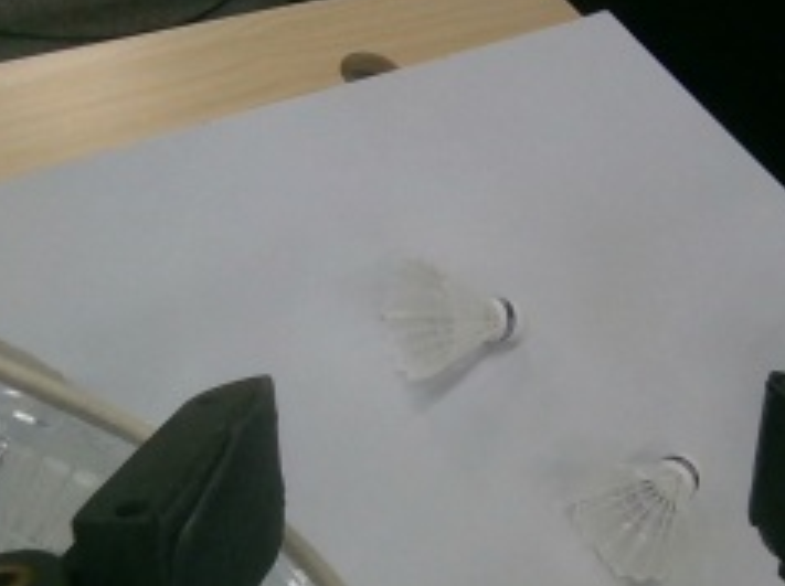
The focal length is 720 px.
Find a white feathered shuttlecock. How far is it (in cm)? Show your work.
Location: (630, 518)
Opposite edges: (619, 472), (674, 551)
Apparent size = √((674 - 619)² + (551 - 472)²) = 96 px
True size ≈ 5.2 cm
Distance = focal length · true size / apparent size = 720 · 5.2 / 96 = 39.0 cm
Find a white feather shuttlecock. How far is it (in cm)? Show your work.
Location: (448, 319)
Opposite edges: (422, 262), (465, 356)
Apparent size = √((465 - 422)² + (356 - 262)²) = 103 px
True size ≈ 5.6 cm
Distance = focal length · true size / apparent size = 720 · 5.6 / 103 = 39.1 cm
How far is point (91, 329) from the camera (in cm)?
35.2
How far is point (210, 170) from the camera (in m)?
0.419
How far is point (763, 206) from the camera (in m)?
0.578
